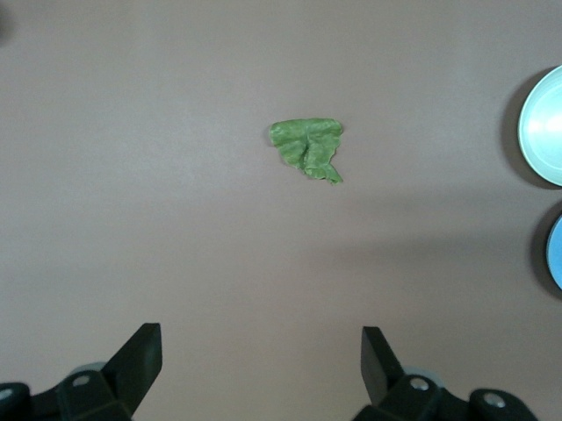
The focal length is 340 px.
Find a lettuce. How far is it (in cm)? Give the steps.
Pixel: (307, 147)
Endpoints: (276, 149), (335, 151)
Span in the image = sqrt((335 - 276)^2 + (151 - 149)^2) = 59 px
True span ≈ 9.8 cm
Distance from the camera = focal length * true span / span in the image = 340 * 9.8 / 59 = 56.5 cm
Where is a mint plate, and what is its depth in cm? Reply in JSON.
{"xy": [544, 128], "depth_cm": 54.5}
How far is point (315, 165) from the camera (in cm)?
56.8
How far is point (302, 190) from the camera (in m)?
0.581
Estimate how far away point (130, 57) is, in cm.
56.7
